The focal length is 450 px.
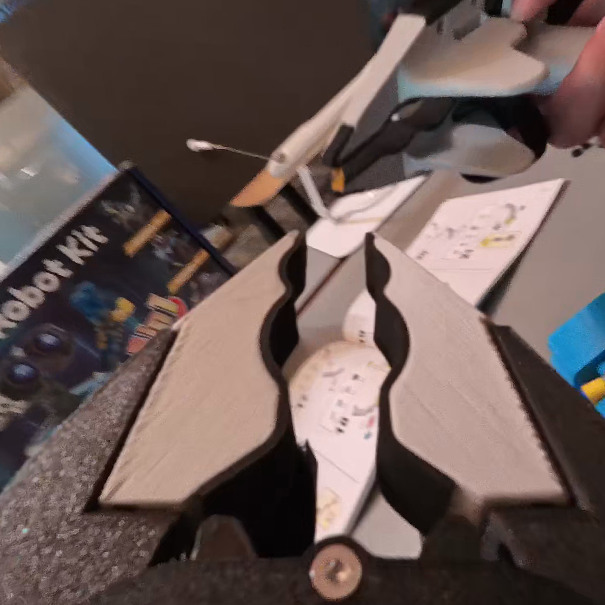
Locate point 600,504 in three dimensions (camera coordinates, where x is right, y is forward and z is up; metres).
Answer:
(0.042, 0.060, -0.028)

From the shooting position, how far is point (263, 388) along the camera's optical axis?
8.2 cm

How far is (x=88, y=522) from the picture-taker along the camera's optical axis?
0.212 feet

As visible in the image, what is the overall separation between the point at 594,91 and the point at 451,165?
5.8 cm

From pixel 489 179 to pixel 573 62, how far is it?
54 millimetres

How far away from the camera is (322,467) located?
11.68 inches

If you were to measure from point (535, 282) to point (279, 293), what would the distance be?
0.787ft

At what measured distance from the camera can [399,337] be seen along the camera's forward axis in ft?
0.319

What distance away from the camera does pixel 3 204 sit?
3.789 metres

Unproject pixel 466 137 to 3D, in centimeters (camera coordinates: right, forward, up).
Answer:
(6.8, 17.7, 6.8)

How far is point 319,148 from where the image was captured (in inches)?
18.27

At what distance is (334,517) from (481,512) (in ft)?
0.739

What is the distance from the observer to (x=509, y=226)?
33.9 cm

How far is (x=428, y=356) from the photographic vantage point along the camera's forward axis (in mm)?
86
